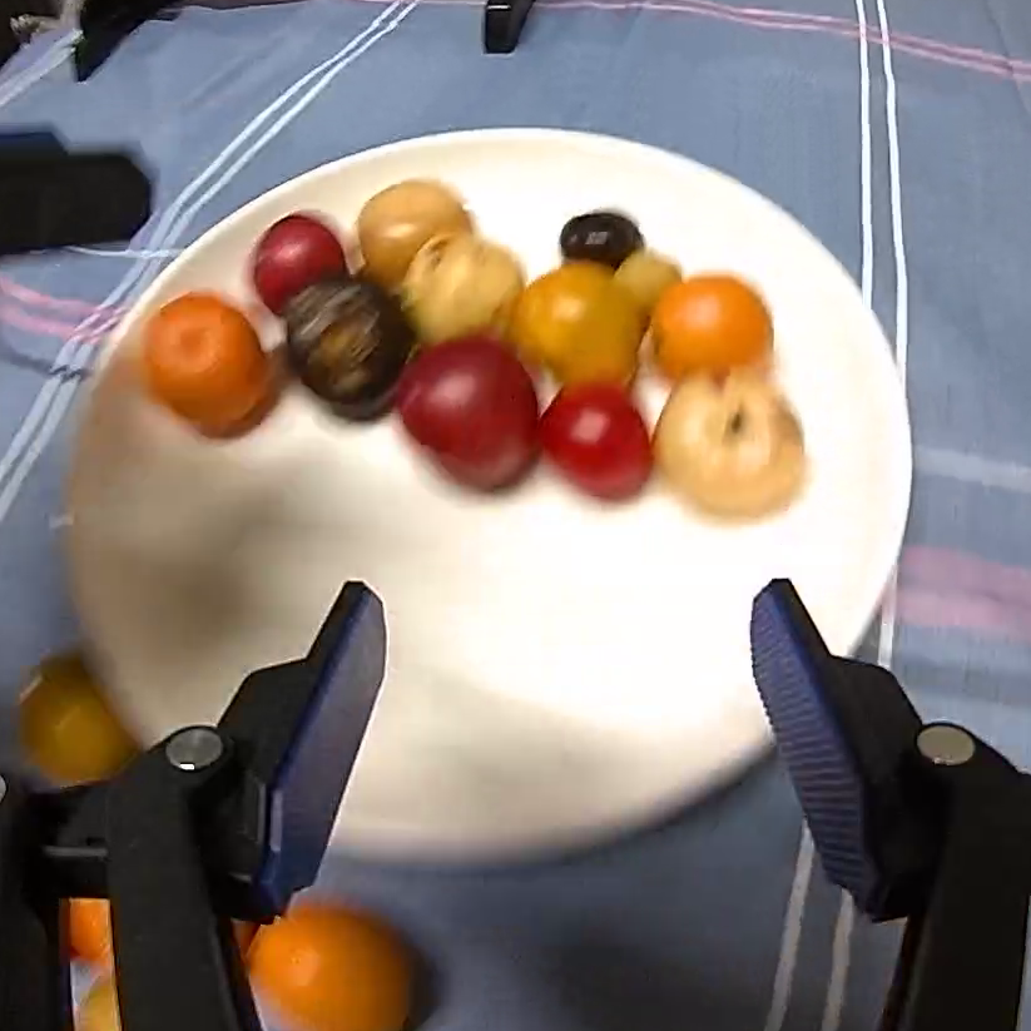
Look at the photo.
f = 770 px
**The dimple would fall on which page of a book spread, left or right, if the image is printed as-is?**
right

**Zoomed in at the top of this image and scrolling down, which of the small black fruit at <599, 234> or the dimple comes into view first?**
the small black fruit

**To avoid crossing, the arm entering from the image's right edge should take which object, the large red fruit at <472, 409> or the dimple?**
the dimple

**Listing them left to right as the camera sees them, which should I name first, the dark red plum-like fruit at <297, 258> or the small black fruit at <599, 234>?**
the dark red plum-like fruit

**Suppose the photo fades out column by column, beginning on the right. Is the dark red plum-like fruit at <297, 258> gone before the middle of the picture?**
no

